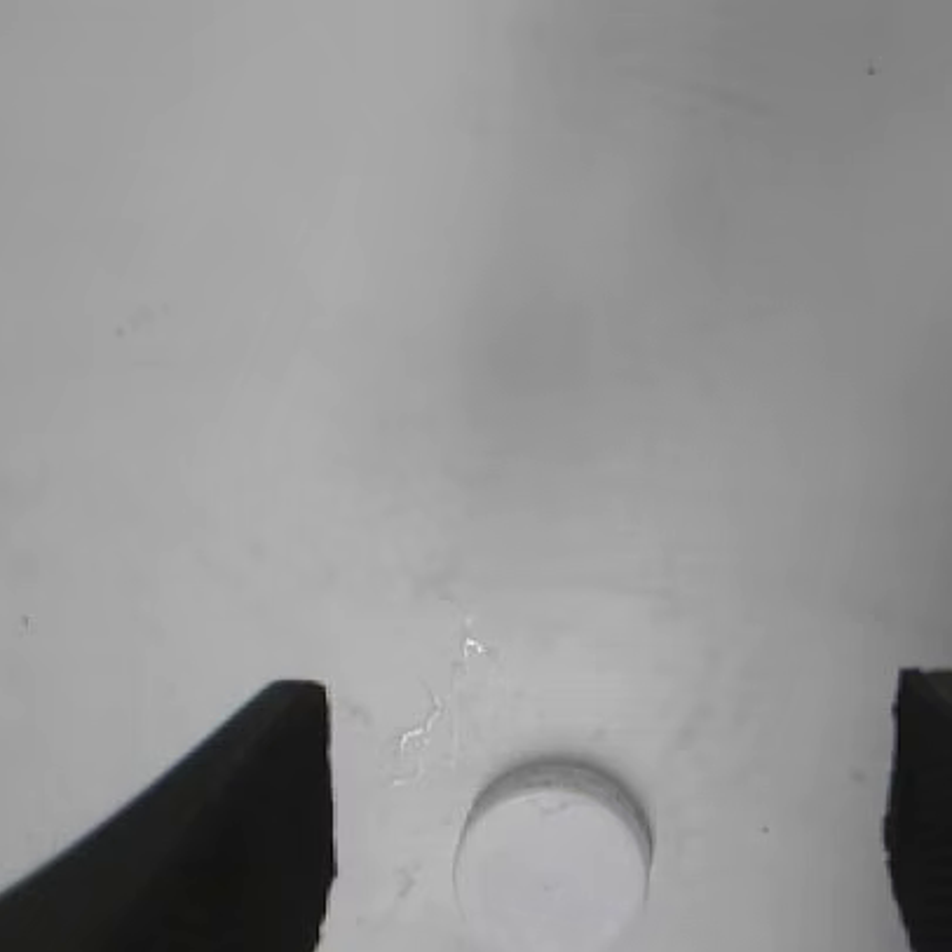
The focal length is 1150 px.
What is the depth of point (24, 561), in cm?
23.5
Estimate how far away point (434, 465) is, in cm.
22.9
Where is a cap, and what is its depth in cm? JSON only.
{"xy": [552, 854], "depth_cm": 23.4}
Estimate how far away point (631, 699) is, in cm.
23.5
